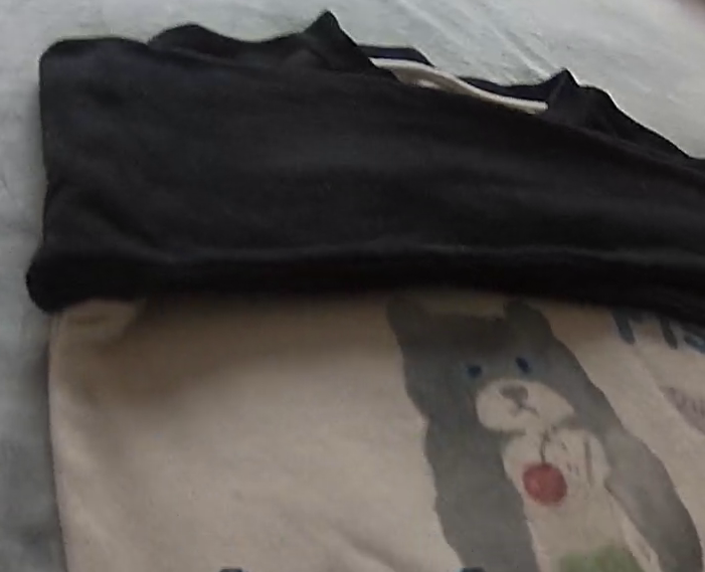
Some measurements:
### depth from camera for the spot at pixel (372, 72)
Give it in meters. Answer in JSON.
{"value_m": 0.342}

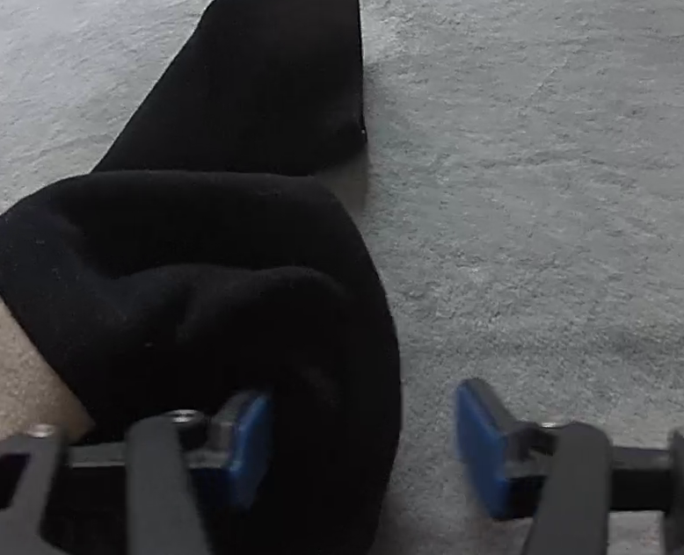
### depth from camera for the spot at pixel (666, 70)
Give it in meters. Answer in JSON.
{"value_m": 0.208}

